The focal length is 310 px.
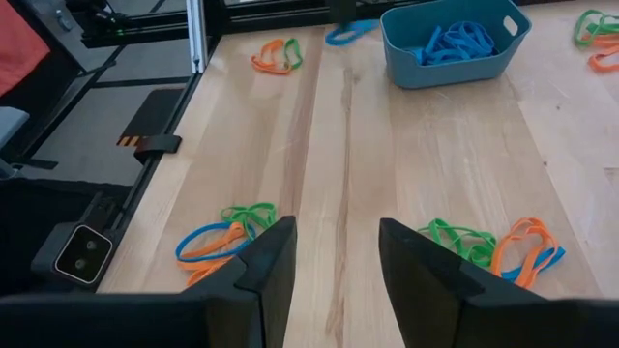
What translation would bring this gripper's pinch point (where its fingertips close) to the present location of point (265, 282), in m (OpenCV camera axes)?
(-0.019, 0.003, -0.048)

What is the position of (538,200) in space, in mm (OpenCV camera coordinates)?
(203, 22, 276)

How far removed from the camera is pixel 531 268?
0.782ft

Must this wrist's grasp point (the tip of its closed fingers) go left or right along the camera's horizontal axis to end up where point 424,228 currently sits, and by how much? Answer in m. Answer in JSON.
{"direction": "right", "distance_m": 0.089}

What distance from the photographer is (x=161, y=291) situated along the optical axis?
0.280m

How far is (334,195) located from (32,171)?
6.501ft

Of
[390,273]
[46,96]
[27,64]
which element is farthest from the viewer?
[46,96]

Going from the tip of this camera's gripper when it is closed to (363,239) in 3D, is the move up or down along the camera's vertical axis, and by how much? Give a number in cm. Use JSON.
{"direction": "down", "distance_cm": 3.9}

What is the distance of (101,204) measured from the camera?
0.310m

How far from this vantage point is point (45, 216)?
516mm

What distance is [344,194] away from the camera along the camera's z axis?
31.1 cm

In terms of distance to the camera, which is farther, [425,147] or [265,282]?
[425,147]

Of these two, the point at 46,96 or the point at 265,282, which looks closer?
the point at 265,282

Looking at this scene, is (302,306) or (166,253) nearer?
(302,306)

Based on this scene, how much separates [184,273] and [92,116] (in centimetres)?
200.1

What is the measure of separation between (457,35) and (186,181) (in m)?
0.374

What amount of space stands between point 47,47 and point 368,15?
2231 mm

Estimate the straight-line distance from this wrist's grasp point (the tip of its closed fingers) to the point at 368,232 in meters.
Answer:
0.182

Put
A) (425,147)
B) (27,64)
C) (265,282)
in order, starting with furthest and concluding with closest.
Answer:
(27,64)
(425,147)
(265,282)

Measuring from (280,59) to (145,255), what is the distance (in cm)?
32.7

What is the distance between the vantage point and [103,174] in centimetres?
152.5

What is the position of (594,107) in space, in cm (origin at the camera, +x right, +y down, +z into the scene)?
(30.0, -7.1, 32.8)

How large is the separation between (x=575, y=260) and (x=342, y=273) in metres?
0.182

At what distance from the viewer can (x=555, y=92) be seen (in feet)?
1.145

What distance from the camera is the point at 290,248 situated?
86 mm

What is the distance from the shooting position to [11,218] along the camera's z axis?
20.37 inches

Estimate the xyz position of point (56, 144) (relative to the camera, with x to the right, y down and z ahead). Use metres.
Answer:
(-1.422, -0.173, 1.735)
